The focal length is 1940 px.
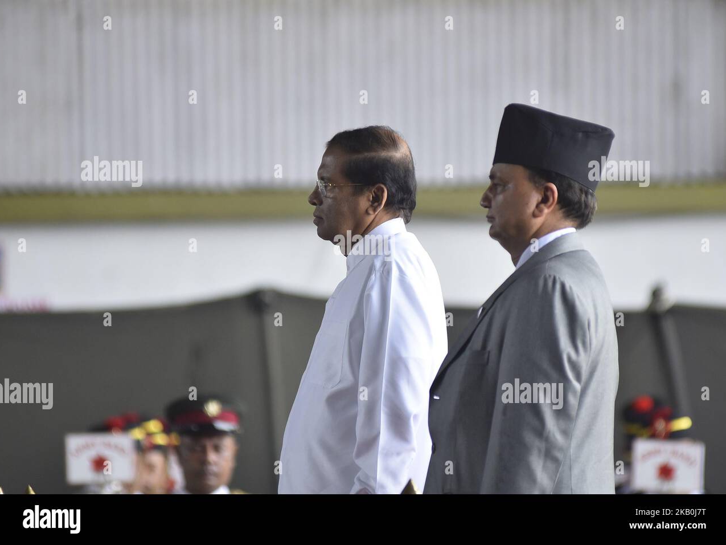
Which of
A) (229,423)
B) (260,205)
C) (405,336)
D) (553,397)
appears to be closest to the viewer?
(553,397)

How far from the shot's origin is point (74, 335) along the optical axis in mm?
7684

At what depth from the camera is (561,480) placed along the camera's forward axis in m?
2.73

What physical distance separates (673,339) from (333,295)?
423 cm

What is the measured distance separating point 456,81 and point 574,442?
22.7 feet

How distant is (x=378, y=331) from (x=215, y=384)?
14.1ft

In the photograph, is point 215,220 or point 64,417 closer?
point 64,417

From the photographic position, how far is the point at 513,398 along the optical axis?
2.69 m

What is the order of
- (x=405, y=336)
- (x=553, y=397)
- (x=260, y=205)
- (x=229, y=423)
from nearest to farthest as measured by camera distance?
(x=553, y=397) → (x=405, y=336) → (x=229, y=423) → (x=260, y=205)

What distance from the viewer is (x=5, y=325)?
7692mm

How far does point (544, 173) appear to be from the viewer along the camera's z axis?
3027 mm

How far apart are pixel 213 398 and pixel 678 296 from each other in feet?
10.1

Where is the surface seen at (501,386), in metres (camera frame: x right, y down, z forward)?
(0.20, 0.16, 2.74)

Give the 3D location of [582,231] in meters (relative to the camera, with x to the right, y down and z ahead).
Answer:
(1.06, -0.20, 9.34)

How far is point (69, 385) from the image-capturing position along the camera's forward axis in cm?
757

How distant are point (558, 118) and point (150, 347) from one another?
460cm

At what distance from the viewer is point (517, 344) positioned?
2734mm

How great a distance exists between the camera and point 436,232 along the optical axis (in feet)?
30.8

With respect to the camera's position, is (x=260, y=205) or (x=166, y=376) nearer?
(x=166, y=376)

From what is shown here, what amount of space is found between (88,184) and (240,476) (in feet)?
9.58

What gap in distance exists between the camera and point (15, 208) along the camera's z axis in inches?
368

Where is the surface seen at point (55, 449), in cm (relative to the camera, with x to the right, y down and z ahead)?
(-117, 68, 743)

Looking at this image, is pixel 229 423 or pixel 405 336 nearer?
pixel 405 336
